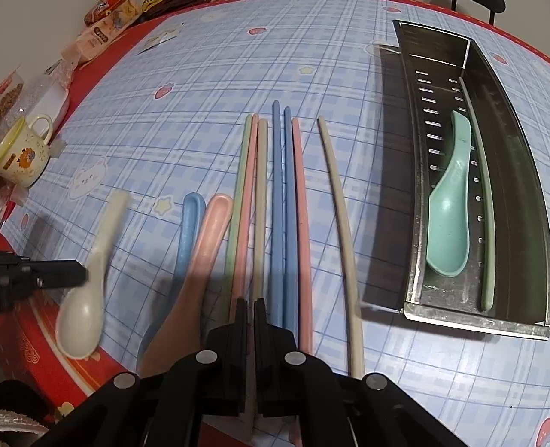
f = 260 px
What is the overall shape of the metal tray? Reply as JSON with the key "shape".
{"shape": "rectangular"}

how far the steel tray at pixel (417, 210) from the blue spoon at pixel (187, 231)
139 mm or so.

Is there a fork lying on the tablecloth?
No, there isn't.

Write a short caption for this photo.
Colourful utensils on a plaid tablecloth

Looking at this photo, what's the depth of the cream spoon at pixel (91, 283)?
I'd estimate 156 mm.

